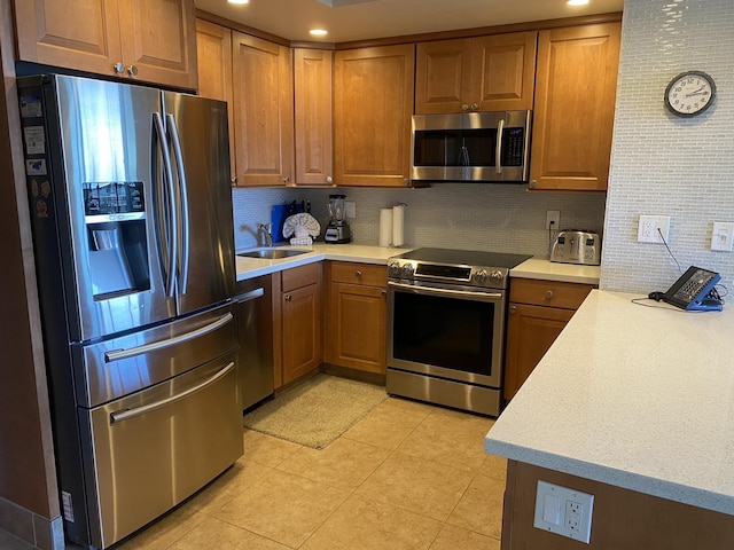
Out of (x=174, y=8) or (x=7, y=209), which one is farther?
(x=174, y=8)

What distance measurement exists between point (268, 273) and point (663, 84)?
6.82ft

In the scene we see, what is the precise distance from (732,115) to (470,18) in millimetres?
1435

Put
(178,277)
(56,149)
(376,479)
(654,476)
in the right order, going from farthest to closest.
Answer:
(376,479)
(178,277)
(56,149)
(654,476)

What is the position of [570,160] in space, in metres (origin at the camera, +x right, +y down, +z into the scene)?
(1.12, -0.63, 2.99)

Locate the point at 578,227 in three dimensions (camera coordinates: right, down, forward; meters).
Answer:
(1.30, -0.29, 3.34)

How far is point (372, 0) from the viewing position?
2693 millimetres

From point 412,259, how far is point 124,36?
6.18ft

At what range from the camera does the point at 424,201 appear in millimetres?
3762

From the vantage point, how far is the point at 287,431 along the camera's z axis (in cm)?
296

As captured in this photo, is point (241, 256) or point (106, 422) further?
point (241, 256)

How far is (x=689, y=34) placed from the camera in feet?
6.92

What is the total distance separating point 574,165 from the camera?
9.80ft

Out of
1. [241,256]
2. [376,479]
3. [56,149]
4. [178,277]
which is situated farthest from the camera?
[241,256]

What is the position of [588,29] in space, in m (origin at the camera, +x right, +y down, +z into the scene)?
(1.17, -1.29, 2.86)

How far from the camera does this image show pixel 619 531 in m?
1.06

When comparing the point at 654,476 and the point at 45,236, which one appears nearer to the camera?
the point at 654,476

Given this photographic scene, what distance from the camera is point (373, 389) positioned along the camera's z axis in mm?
3568

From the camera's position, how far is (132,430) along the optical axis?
2.00m

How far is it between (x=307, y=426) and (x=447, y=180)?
165 cm

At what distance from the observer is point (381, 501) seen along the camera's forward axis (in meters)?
2.37

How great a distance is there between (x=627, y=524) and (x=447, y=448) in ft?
5.97

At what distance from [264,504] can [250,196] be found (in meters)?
2.05
